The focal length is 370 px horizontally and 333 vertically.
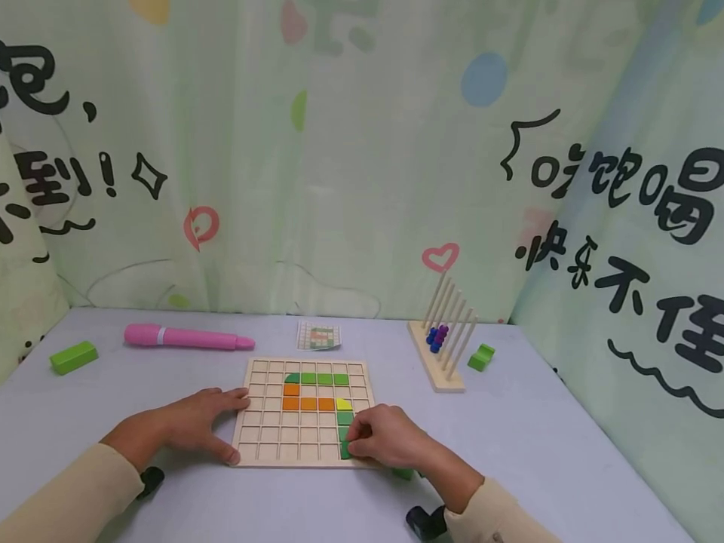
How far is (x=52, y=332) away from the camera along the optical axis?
2.097 ft

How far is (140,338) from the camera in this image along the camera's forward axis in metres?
0.64

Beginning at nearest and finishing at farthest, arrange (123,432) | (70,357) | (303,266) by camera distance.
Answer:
(123,432) < (70,357) < (303,266)

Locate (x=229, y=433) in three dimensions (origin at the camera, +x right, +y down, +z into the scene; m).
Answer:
(-0.199, 0.269, 0.535)

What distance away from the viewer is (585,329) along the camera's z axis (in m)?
0.74

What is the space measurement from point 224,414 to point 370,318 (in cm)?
39.7

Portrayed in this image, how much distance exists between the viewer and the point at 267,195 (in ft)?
2.25

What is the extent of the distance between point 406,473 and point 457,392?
21.6cm

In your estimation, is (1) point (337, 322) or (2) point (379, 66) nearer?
(2) point (379, 66)

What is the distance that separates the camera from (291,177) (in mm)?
682

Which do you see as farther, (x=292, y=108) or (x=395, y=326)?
(x=395, y=326)

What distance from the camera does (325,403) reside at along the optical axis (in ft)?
2.01

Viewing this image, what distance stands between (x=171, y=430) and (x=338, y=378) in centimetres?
29.9

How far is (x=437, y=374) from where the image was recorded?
71.6 centimetres

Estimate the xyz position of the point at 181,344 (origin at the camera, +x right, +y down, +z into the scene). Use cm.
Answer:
(-33.7, 15.2, 66.0)

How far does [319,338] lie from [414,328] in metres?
0.22

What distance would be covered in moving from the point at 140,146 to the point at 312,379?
1.710 feet

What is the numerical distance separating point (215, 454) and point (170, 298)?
382 mm

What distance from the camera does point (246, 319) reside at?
0.78 m

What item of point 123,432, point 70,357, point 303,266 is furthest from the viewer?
point 303,266

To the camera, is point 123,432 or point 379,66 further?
point 379,66

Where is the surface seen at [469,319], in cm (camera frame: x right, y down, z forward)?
(17.9, 9.1, 63.9)

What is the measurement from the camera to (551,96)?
26.34 inches
